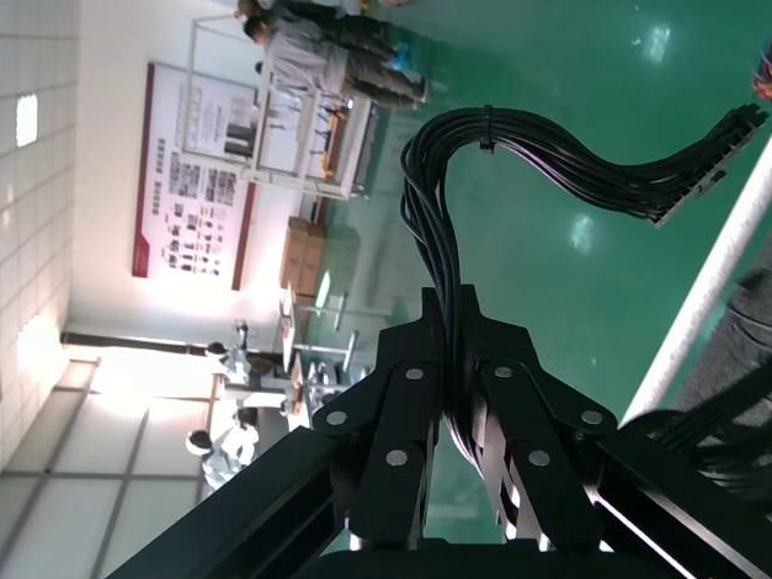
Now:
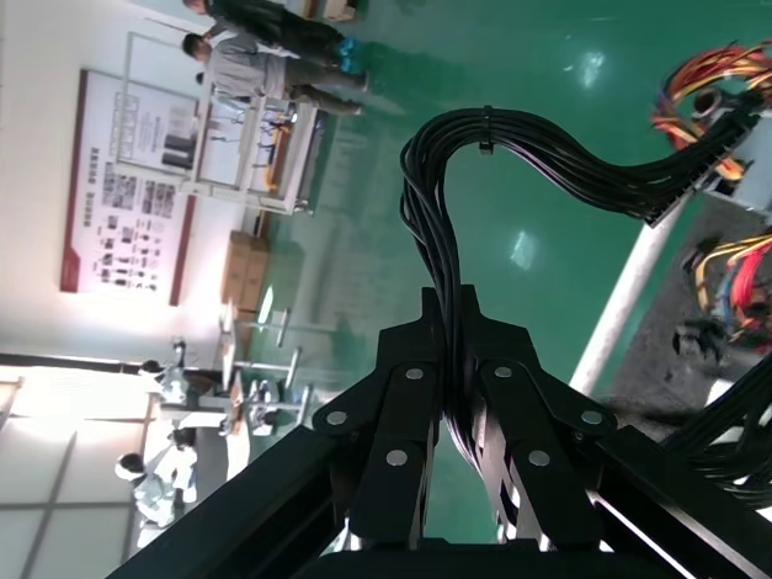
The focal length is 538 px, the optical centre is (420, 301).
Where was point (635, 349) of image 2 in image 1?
[722, 332]
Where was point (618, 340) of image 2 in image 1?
[704, 323]
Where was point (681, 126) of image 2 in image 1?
out of view
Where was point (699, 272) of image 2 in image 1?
out of view
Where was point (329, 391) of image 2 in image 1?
hidden
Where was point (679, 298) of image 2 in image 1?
out of view
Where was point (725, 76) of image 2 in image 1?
out of view
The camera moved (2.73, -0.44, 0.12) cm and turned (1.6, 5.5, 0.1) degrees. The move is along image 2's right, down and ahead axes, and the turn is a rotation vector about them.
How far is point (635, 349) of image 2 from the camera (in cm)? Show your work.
Same point in image 1: (722, 332)
Lens distortion: small
Without the rotation = (722, 332) rotated by (-1.6, -5.5, -0.1) degrees = (658, 345)
Parallax in x = 658 - 635 = 23 px
Pixels from centre = 658 - 420 = 238 px
Depth = (focal length · move right - pixels from centre · move ahead) / parallax = (538 · 2.73 - 238 · 0.12) / 23 = (1468.74 - 28.56) / 23 = 1440.18 / 23 = 62.6 cm
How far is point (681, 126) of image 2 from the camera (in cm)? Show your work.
Same point in image 1: out of view, so can't triangulate
Depth by eye ≈ 41.1 cm
